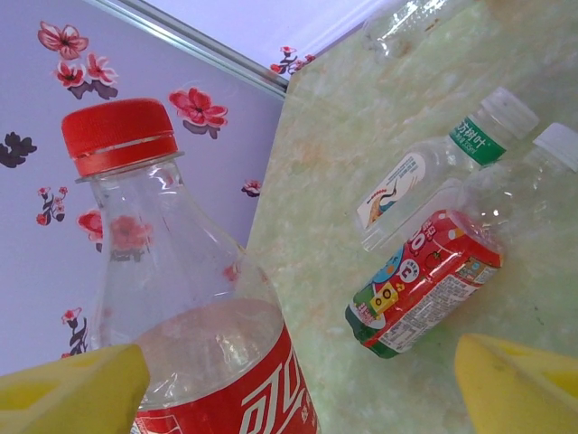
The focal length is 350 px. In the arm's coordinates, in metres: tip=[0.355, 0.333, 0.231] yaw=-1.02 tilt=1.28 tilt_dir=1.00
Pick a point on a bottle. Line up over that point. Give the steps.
Bottle: pixel (454, 253)
Where the gripper would land: right of the image
Error right in the image ≈ -0.033 m
Error up in the image ≈ 0.090 m
Image right, in the arm's axes = (cos(yaw), sin(yaw)) = (cos(-1.02), sin(-1.02)) = (0.523, -0.852)
Image up, in the arm's axes = (-sin(yaw), cos(yaw)) = (0.852, 0.523)
Move = error right · image right + error up · image up = -0.033 · (0.523, -0.852) + 0.090 · (0.852, 0.523) = (0.059, 0.075) m
Goal = tip + move = (0.355, 0.333) + (0.059, 0.075) = (0.414, 0.408) m
Distance to move = √(0.059² + 0.075²) = 0.095 m
Already lined up (within 0.02 m)? 0.095 ≥ 0.02, so no
